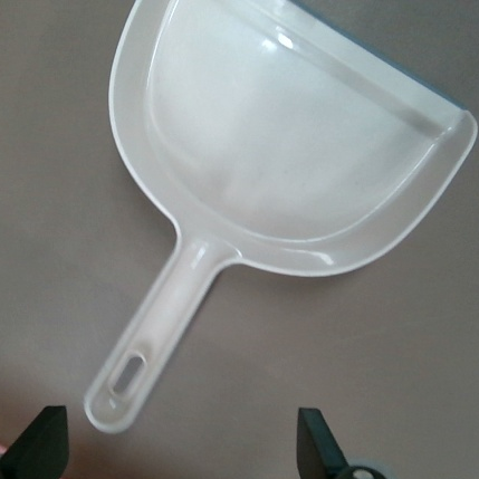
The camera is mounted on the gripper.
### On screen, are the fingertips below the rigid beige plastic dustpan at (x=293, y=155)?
yes

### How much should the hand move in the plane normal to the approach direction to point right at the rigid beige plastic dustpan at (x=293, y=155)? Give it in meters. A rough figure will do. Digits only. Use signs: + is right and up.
0.07, 0.13

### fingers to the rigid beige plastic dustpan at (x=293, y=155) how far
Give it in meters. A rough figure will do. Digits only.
0.22

